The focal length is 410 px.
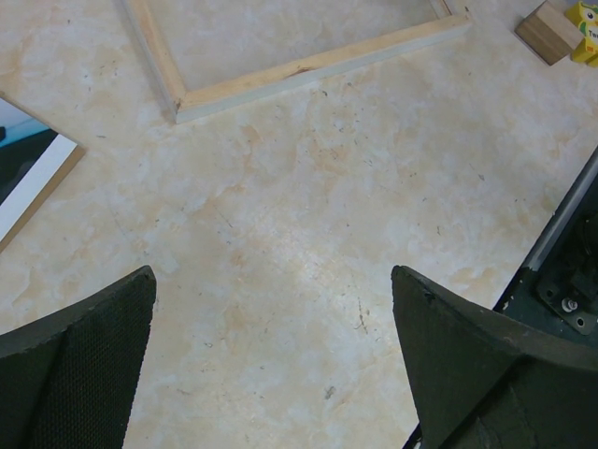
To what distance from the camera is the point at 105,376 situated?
0.330ft

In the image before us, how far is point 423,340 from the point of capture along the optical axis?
0.390ft

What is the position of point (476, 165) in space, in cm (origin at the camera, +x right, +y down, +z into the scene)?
(18.2, -6.1, 42.5)

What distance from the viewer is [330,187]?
1.223ft

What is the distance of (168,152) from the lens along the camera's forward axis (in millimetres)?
337

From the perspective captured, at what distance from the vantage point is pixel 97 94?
13.00 inches

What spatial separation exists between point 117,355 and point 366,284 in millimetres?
277

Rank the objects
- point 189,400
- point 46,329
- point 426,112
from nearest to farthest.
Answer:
point 46,329
point 189,400
point 426,112

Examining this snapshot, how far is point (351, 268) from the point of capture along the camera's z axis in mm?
361

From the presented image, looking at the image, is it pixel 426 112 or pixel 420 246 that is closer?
pixel 420 246

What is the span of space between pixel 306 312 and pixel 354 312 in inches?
1.73

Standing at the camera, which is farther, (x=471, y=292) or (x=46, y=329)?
(x=471, y=292)

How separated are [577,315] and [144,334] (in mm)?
424

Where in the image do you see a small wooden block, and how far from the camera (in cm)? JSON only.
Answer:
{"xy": [549, 33], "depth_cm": 46.1}

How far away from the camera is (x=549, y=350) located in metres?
0.076

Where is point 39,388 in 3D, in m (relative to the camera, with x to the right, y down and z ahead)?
(-0.049, 0.031, 0.072)

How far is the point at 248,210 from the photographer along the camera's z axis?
34.6 cm

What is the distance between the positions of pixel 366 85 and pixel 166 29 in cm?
19.8
